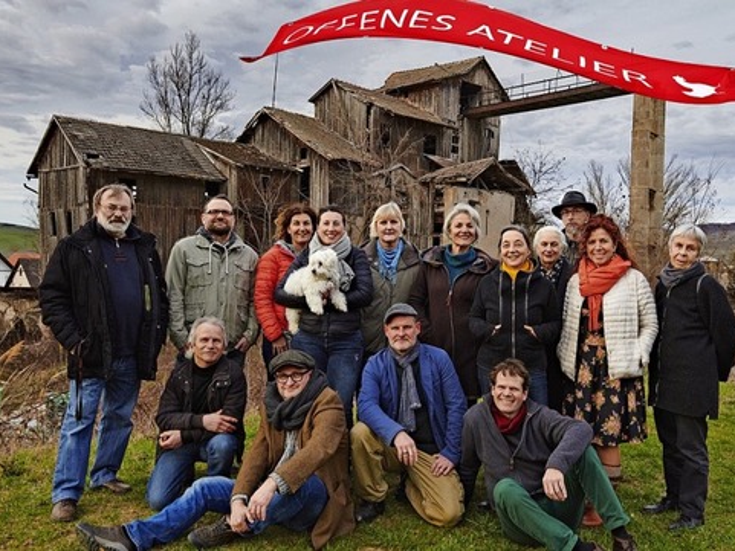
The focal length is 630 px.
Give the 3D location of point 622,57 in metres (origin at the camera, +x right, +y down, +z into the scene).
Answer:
(2.43, -2.08, 5.88)

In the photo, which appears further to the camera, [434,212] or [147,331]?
[434,212]

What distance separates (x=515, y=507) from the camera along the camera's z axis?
3479mm

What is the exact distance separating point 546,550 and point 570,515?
28cm

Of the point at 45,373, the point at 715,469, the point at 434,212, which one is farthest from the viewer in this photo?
the point at 434,212

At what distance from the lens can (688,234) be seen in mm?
3870

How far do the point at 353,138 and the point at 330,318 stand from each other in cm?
2149

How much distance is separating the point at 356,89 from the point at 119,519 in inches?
920

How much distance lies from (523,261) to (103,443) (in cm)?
331

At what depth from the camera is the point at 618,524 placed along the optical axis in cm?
344

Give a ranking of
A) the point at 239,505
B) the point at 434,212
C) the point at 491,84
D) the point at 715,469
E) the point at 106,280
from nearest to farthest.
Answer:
the point at 239,505, the point at 106,280, the point at 715,469, the point at 434,212, the point at 491,84

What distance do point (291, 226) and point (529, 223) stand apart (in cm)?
2124

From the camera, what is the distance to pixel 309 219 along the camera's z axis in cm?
506

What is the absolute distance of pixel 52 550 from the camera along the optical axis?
3.91 metres

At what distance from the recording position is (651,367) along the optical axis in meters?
4.09

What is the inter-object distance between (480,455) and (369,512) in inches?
36.5

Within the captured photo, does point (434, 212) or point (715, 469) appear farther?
point (434, 212)

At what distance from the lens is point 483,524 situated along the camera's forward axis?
162 inches

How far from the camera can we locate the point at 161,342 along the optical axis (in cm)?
468

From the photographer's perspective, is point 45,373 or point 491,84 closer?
point 45,373

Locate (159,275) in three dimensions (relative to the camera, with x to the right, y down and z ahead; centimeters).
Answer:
(-152, 0, 472)

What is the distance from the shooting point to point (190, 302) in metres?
4.85

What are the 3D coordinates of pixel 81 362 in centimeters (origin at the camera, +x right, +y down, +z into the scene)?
(-188, 58, 427)
